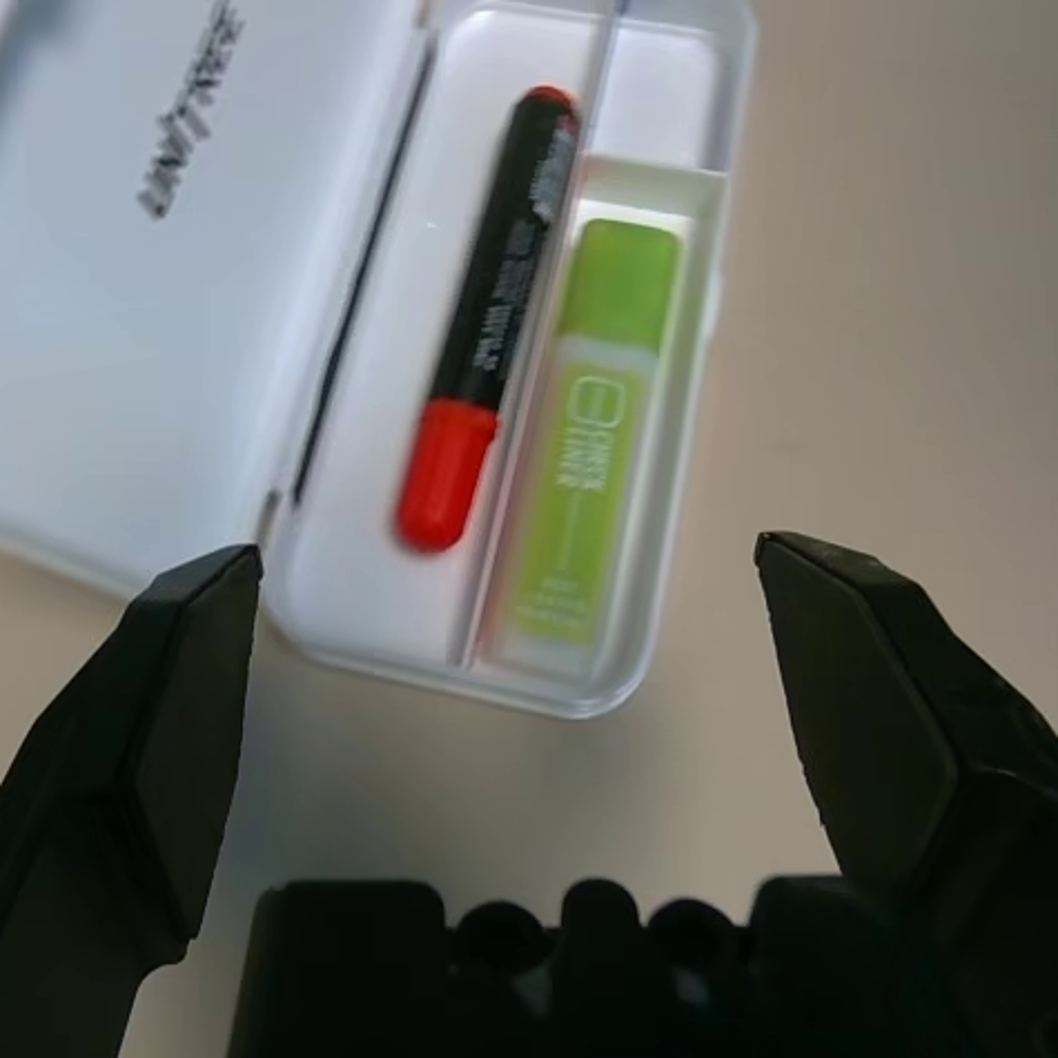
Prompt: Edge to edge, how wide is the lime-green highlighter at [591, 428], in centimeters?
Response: That'd be about 2.5 cm.

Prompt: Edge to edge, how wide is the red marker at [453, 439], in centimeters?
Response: That'd be about 1.5 cm.

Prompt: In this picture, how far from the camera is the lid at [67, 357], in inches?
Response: Maybe 6.2 in.

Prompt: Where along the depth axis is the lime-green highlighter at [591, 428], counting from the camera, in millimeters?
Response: Looks like 198 mm.

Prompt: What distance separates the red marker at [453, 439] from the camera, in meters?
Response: Depth: 0.197 m.

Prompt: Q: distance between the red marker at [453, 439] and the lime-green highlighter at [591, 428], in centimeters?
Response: About 3.1 cm.

